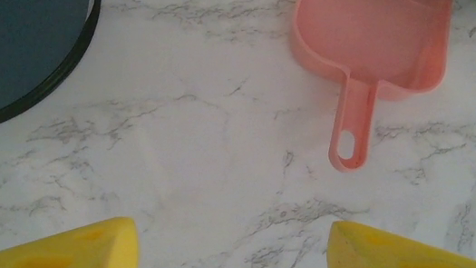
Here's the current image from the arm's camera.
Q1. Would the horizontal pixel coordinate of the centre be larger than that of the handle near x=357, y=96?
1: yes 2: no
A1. 2

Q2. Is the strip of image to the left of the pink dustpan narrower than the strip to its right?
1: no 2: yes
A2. 1

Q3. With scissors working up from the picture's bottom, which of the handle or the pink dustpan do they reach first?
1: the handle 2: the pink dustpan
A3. 1

